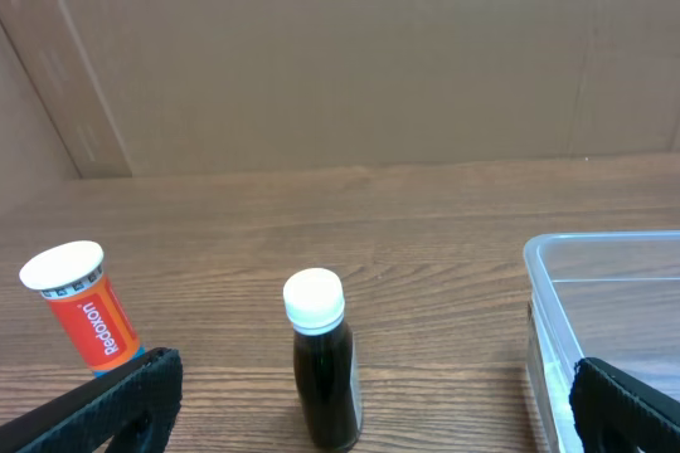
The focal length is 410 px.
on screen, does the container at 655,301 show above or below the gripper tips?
above
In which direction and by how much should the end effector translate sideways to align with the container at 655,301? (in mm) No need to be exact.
right 187
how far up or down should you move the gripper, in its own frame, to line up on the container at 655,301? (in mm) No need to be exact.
down 91
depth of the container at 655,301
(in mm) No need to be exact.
270
